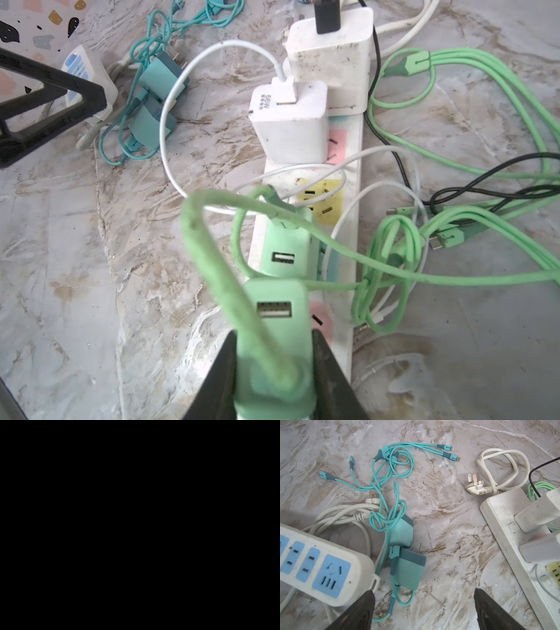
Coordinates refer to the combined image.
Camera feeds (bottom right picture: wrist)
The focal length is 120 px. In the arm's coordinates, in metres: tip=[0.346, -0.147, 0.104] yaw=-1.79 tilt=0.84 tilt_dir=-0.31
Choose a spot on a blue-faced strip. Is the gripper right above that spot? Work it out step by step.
Blue-faced strip: pixel (313, 565)
Where the gripper would land: (419, 586)
Gap right in the picture: about -0.118 m
Gap up in the picture: about 0.025 m
Picture right, in the arm's axes = (cos(yaw), sin(yaw)) = (cos(-1.79), sin(-1.79)) = (-0.217, -0.976)
Picture up, in the arm's axes = (-sin(yaw), cos(yaw)) = (0.976, -0.217)
Move = gap right * picture right + gap up * picture up = -0.118 * (-0.217, -0.976) + 0.025 * (0.976, -0.217) = (0.050, 0.110) m
New position = tip + move = (0.346, -0.147) + (0.050, 0.110) = (0.396, -0.037) m
Length of the move = sqrt(0.050^2 + 0.110^2) = 0.121 m
Lined up (within 0.02 m)? 0.121 >= 0.02, so no
